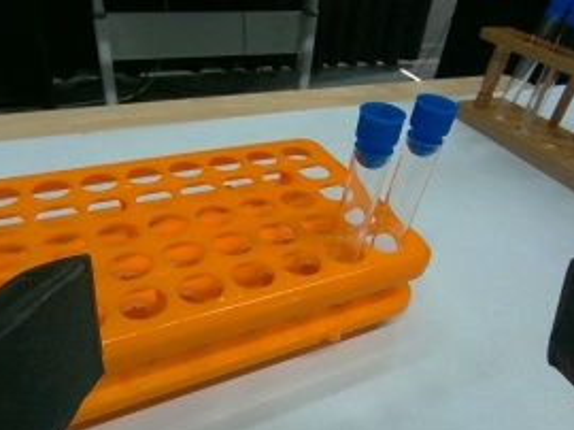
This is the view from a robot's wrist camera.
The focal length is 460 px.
**How far is the orange rack from me, looking through this camera?**
8.2 inches

**How far should the jaws open to grab the blue-capped test tube seen at (381, 118)?**
0.5 inches

**What depth would a depth sensor at the camera report for the blue-capped test tube seen at (381, 118)?**
6.2 inches

